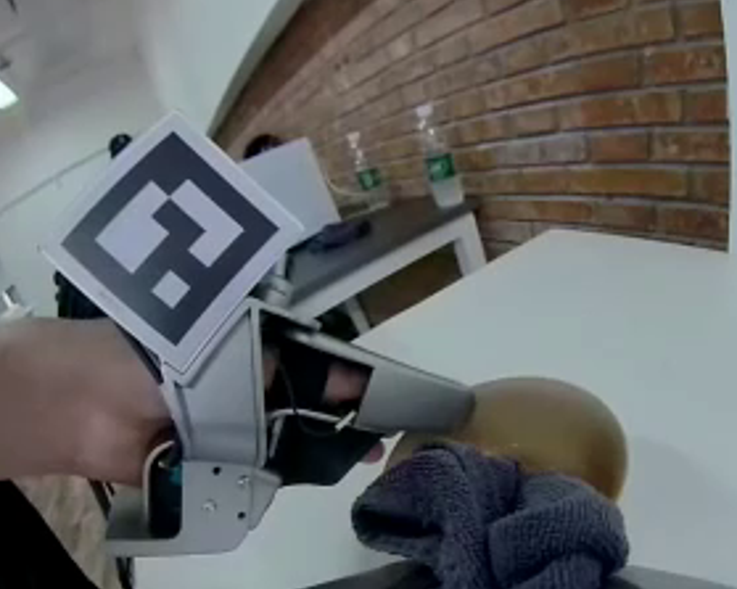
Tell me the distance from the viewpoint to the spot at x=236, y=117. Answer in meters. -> The camera is 2.401 metres from the spot at x=236, y=117.
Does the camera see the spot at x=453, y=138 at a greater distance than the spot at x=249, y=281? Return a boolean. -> True
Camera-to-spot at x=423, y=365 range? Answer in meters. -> The spot at x=423, y=365 sits about 0.339 metres away.
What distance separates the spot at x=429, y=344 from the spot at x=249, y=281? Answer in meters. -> approx 0.253 metres
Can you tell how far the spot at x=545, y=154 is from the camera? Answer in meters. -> I'd say 0.676 metres.
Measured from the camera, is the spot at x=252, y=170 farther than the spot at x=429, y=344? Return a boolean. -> True
